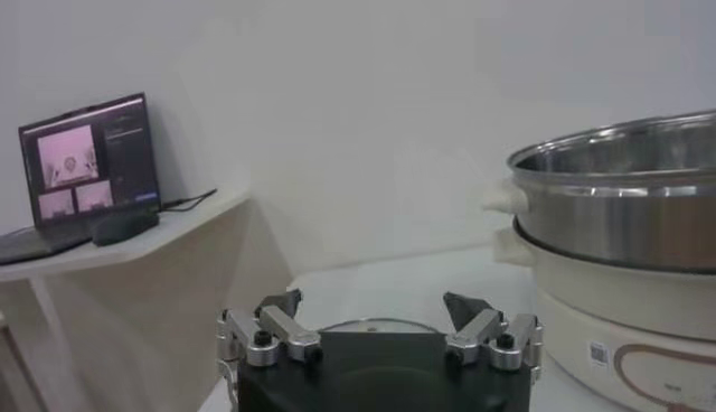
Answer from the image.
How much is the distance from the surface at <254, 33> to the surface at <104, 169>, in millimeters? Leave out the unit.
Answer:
461
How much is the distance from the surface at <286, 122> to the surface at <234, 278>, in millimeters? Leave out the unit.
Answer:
381
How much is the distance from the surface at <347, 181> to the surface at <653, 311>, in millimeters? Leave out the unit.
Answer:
571
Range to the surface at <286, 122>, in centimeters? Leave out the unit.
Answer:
77.0
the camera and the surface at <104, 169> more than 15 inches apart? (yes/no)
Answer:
yes
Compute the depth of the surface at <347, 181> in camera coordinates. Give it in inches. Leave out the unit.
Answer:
30.3
